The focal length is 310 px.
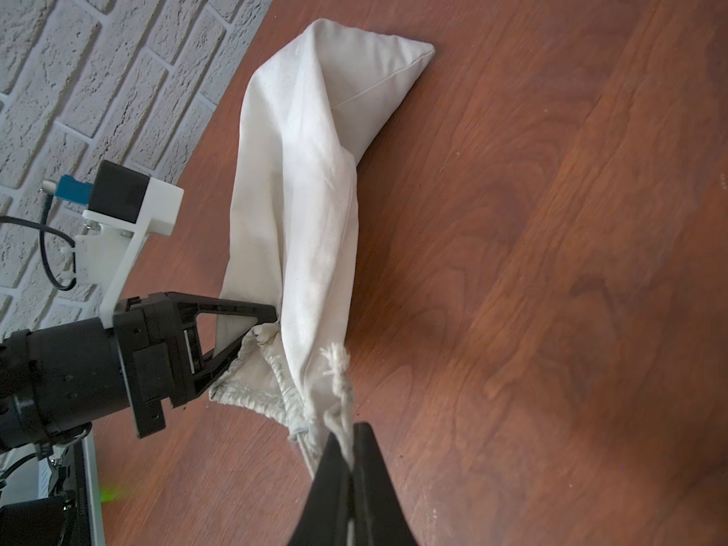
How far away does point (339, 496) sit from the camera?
0.205 feet

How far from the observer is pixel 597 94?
172mm

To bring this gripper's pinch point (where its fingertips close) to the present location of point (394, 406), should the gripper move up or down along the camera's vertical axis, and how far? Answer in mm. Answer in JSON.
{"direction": "down", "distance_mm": 25}

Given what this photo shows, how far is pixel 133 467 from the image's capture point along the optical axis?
0.328m

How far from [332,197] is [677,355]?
0.553 feet

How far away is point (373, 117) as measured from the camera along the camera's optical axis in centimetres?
24.0

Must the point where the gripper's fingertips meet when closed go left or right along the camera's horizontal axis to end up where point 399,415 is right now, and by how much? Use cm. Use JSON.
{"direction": "right", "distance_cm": 2.3}

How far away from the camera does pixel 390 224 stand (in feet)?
0.743

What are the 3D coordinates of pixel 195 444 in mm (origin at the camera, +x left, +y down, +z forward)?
(156, 148, 280)

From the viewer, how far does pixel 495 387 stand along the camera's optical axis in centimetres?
15.9

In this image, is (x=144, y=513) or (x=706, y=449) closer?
(x=706, y=449)

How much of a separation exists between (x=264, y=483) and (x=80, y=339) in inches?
5.91

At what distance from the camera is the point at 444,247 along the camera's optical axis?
19.7 centimetres

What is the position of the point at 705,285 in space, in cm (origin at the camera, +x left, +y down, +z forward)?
(-13.7, 0.5, 12.8)

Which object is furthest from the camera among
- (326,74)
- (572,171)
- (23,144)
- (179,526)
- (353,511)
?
(23,144)

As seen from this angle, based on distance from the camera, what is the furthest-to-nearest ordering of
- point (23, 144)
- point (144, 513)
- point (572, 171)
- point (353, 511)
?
point (23, 144)
point (144, 513)
point (572, 171)
point (353, 511)

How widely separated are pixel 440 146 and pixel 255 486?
0.271 metres

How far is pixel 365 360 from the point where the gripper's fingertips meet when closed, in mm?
109

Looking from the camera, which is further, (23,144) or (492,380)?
(23,144)

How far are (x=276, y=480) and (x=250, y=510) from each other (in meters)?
0.034

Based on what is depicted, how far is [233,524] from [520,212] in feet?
0.938

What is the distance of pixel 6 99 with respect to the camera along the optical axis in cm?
39.1

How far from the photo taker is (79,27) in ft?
1.350

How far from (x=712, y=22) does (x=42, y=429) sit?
39.2 cm

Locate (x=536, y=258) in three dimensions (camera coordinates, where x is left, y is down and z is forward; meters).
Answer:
(-0.091, -0.007, 0.165)

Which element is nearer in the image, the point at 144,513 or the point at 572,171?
the point at 572,171

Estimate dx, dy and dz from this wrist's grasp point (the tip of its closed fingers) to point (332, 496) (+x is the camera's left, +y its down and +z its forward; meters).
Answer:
(0.004, -0.007, -0.034)
